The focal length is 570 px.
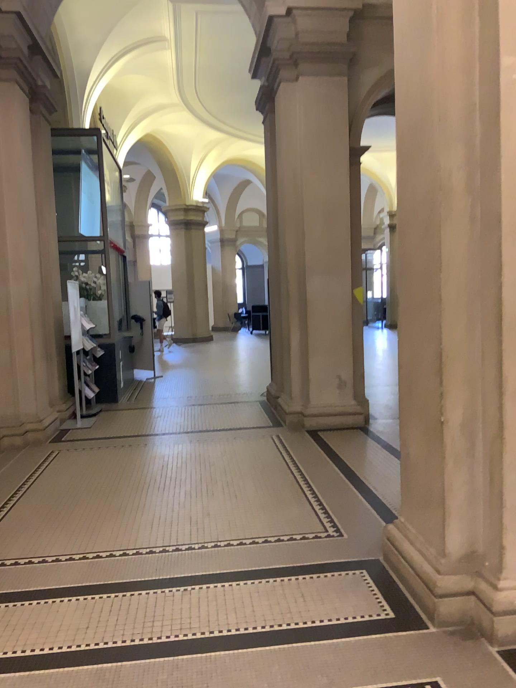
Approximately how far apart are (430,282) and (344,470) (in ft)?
8.13

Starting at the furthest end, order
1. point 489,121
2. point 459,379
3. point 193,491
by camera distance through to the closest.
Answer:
point 193,491
point 459,379
point 489,121

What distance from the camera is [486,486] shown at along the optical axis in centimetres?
264

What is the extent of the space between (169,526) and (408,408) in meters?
1.86

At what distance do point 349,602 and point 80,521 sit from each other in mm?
2019

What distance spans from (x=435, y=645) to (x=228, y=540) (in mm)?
1447

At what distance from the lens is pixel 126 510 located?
411 cm

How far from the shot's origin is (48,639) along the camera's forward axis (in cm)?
259

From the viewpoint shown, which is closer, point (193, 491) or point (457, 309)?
point (457, 309)

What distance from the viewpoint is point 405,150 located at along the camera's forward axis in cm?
284

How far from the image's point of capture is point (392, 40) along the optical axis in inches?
115

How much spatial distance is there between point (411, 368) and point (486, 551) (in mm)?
906

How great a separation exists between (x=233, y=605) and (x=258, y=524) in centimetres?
98

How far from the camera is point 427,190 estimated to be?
264cm

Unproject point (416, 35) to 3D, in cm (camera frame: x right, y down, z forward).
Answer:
(77, -145, 274)

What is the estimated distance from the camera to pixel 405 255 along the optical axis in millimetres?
2787

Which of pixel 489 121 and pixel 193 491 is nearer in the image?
pixel 489 121

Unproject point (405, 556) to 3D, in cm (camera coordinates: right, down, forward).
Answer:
(77, 114, 296)

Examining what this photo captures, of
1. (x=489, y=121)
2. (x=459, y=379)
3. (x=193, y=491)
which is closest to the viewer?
(x=489, y=121)

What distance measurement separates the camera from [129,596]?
2939mm

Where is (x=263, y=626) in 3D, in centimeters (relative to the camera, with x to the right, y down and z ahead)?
(3, 133, 263)

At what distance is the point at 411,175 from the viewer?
109 inches
